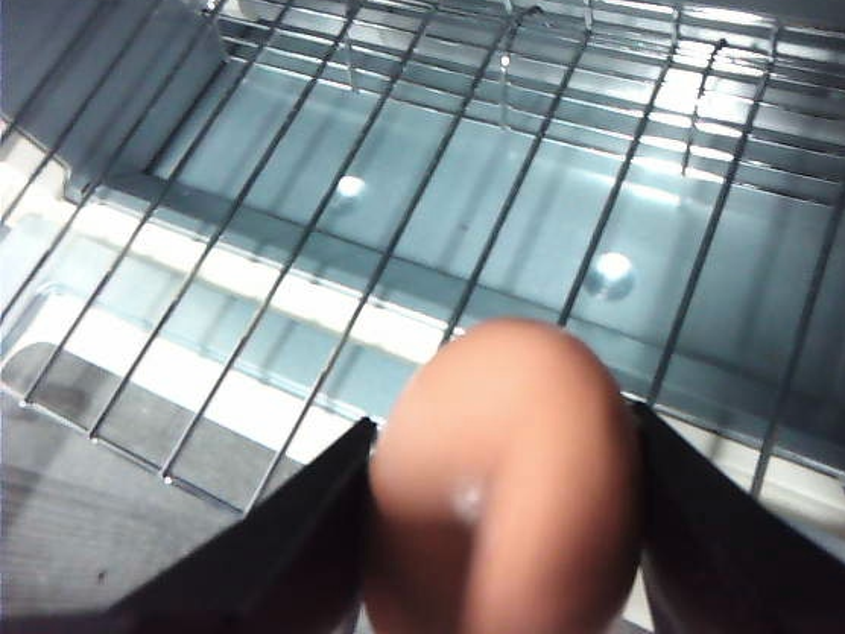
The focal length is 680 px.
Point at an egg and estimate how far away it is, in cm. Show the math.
Pixel: (505, 465)
Edge pixels: (370, 476), (639, 476)
Span in the image = 639 - 370 = 269 px
True span ≈ 3.7 cm
Distance from the camera = focal length · true span / span in the image = 680 · 3.7 / 269 = 9.4 cm
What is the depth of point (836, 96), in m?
0.222
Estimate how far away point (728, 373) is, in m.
0.195
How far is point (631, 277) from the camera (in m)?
0.213
